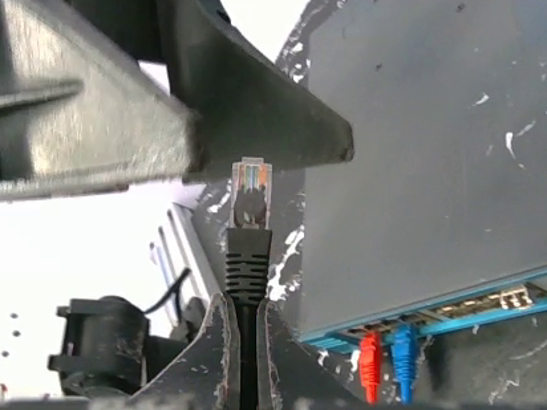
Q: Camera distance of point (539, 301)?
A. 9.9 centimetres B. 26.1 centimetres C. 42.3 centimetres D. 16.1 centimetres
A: B
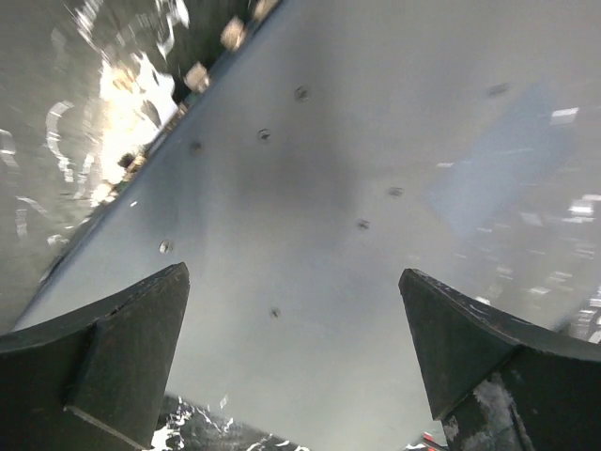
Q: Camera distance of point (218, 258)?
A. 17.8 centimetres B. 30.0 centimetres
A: A
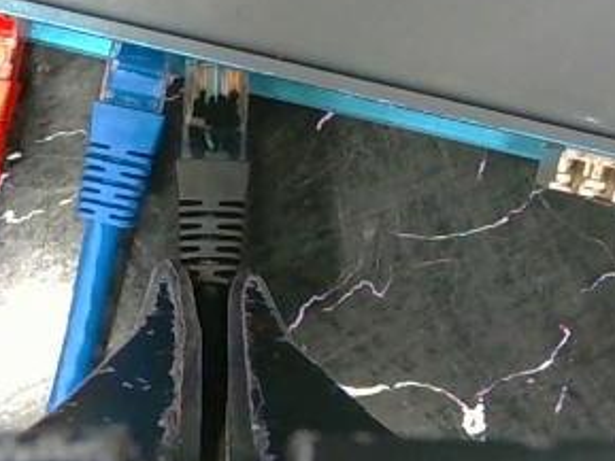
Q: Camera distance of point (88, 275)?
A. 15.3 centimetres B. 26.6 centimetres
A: A
